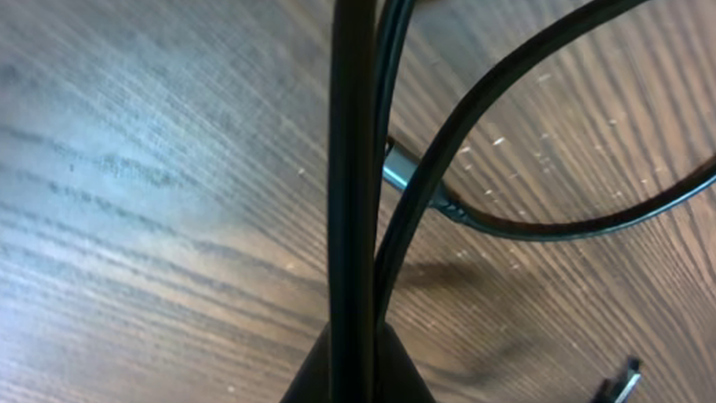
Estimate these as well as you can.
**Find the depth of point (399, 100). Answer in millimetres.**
126 mm or so.

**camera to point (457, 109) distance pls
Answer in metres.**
It's 0.128 m away.

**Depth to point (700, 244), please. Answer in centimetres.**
Its depth is about 17.6 cm.

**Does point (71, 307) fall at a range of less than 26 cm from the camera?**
Yes

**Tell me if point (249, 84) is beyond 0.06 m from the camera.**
Yes

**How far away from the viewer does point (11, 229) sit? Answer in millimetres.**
144 mm from the camera.

